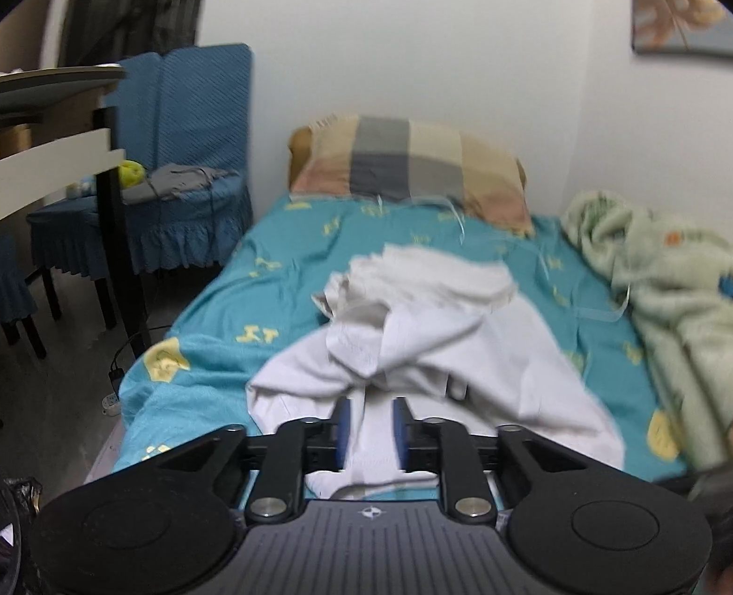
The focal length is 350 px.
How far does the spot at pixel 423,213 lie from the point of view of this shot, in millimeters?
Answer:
Approx. 859 mm.
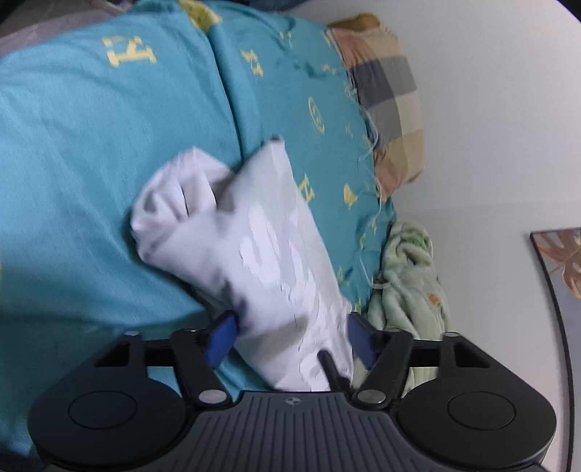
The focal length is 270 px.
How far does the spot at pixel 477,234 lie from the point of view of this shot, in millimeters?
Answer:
Approx. 1184 mm.
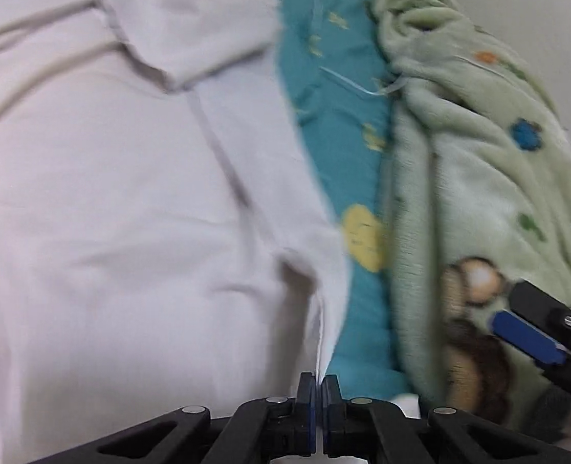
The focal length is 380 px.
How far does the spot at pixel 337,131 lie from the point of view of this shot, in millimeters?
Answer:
Approx. 461 mm.
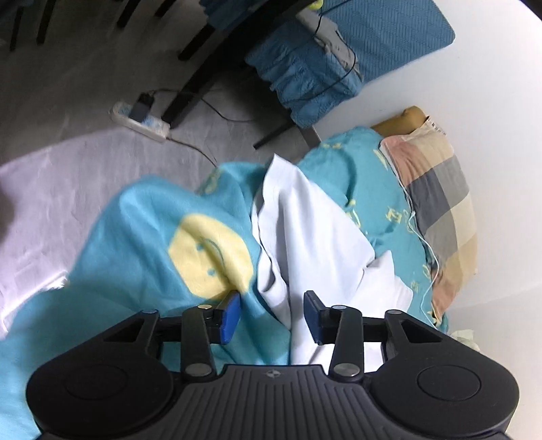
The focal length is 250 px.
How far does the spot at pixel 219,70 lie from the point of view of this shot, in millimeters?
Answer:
Approx. 469 mm.
